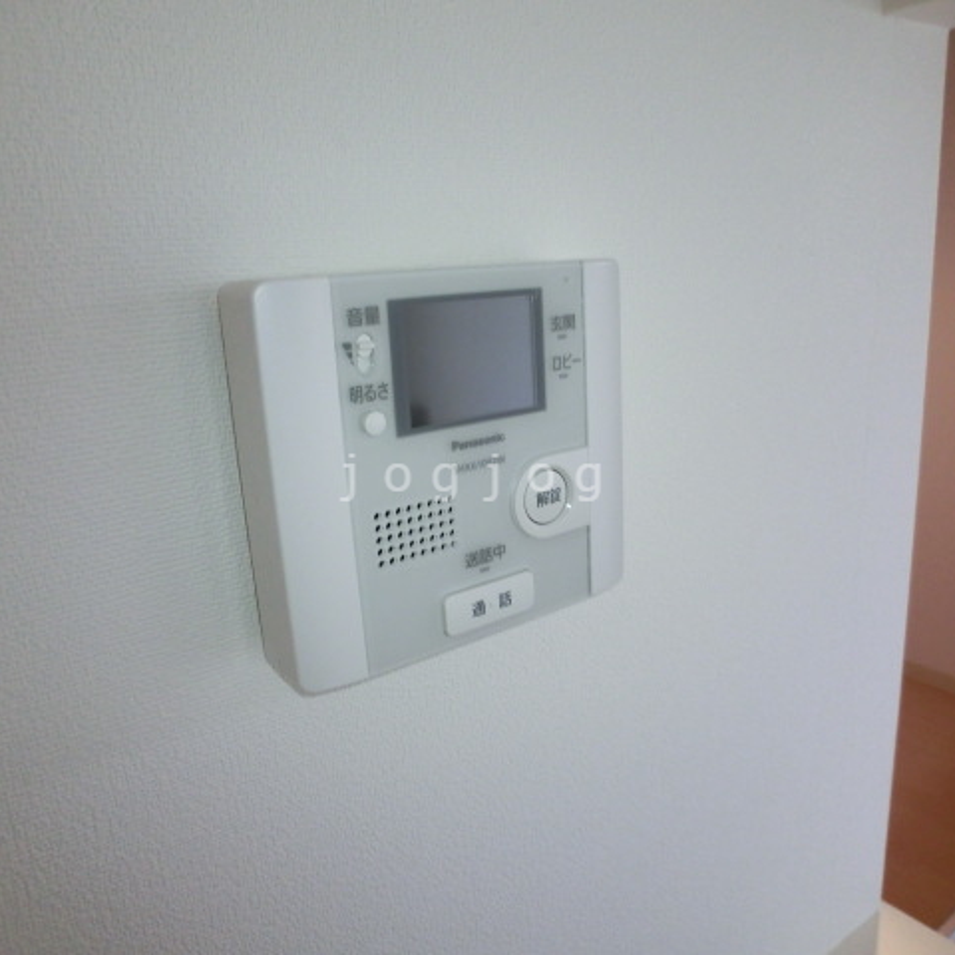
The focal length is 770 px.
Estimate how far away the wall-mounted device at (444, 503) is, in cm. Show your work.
Endpoints: (377, 271), (377, 678)
Physical size ≈ 17.4 cm
Size in pixels = 678 - 271 = 407 px
Depth = focal length × physical size / size in pixels = 770 × 17.4 / 407 = 32.9 cm
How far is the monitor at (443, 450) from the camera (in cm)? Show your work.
Endpoints: (345, 273), (342, 689)
Physical size ≈ 17.8 cm
Size in pixels = √((345 - 342)² + (689 - 273)²) = 416 px
Depth = focal length × physical size / size in pixels = 770 × 17.8 / 416 = 32.9 cm
